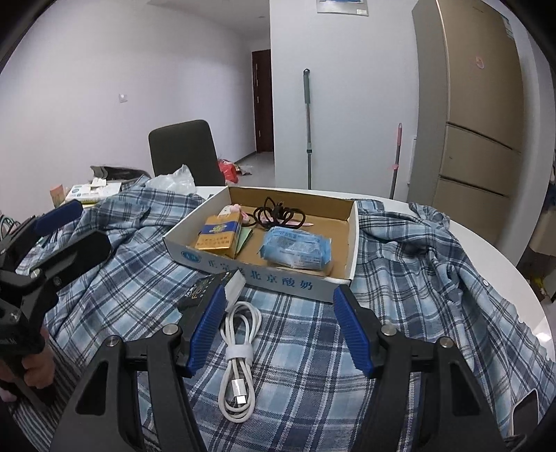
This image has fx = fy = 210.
The z-distance from the camera to point 229,225 is 29.7 centimetres.
The picture puts point 203,351 at a depth of 7.6 centimetres.
Looking through the camera, point 352,209 is about 33.4 centimetres away.
